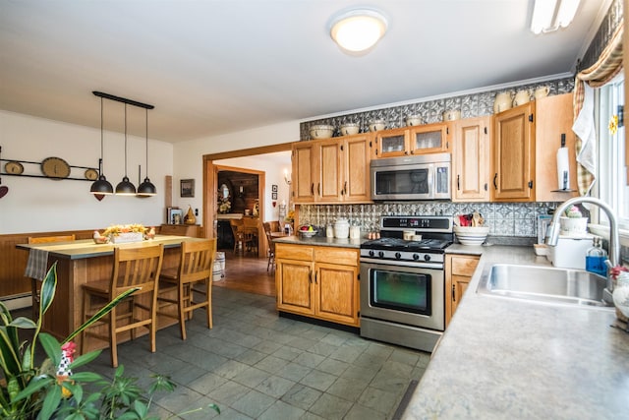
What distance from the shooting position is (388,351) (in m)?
2.73

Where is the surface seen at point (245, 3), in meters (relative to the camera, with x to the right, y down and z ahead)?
(-0.40, -1.19, 1.82)

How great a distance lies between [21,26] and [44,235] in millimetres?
3042

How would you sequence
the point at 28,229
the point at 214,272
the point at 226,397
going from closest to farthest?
the point at 226,397 → the point at 28,229 → the point at 214,272

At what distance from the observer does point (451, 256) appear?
8.48ft

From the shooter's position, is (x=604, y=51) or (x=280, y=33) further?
(x=280, y=33)

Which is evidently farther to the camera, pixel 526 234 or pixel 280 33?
pixel 526 234

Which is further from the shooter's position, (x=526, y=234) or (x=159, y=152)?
(x=159, y=152)

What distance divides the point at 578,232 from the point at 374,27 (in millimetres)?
1781

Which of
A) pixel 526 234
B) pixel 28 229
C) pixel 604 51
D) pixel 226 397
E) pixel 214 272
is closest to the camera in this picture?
pixel 604 51

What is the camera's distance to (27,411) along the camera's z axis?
2.14 feet

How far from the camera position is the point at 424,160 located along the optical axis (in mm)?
2988

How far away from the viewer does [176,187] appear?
5598 mm

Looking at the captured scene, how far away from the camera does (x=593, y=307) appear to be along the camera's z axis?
1135mm

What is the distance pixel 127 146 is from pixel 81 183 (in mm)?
878

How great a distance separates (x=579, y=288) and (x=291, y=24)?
89.2 inches

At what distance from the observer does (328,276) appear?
10.4ft

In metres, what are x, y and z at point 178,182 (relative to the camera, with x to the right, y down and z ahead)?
(-2.42, -0.49, 5.58)

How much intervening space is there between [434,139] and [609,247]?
1.87 m

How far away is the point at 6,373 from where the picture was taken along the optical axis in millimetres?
653

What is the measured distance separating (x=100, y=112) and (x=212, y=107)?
56.3 inches

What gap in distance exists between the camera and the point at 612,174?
2.04 m

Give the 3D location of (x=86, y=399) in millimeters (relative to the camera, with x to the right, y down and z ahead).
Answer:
(-463, 386, 640)
